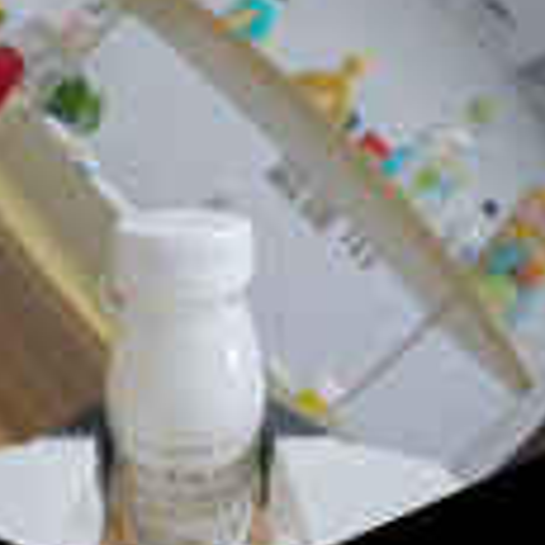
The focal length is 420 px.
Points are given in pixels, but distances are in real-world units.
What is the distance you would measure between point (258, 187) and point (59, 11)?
1.22m

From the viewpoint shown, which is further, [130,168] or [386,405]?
[386,405]

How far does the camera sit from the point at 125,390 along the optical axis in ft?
0.30

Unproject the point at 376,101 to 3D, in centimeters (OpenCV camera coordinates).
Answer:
(56.6, -83.1, 194.5)

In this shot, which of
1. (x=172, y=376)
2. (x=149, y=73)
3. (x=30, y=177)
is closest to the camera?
(x=172, y=376)

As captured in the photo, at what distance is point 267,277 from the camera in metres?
2.08

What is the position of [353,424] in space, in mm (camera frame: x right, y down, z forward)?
(489, 867, 2226)

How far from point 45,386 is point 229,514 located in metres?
0.32

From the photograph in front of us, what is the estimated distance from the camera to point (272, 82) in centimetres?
19.5

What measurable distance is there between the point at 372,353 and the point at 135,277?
2191 millimetres

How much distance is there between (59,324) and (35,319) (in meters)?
0.04

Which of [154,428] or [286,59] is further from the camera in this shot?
[286,59]

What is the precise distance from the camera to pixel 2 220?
0.671ft

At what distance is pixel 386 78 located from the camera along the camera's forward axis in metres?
1.92

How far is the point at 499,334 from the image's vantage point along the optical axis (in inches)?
8.63

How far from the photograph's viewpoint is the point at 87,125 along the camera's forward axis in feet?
4.33

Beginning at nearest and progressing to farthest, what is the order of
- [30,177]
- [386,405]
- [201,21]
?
1. [201,21]
2. [30,177]
3. [386,405]

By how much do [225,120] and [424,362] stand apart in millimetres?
1679

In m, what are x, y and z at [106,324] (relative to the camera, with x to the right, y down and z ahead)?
(-0.095, 0.033, 0.229)

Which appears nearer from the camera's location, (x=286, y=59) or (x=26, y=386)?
(x=26, y=386)

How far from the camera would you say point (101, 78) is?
1785 millimetres

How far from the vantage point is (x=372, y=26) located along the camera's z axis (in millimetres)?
1877

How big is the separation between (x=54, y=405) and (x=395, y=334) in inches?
78.75
